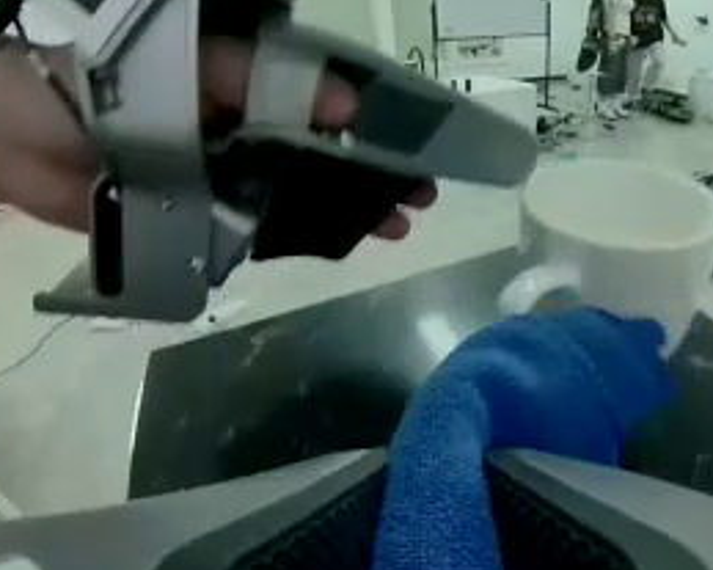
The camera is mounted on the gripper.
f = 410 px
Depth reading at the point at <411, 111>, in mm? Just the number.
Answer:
115
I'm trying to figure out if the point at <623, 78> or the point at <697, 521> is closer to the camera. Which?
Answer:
point at <697, 521>
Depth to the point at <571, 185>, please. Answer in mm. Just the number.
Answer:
147
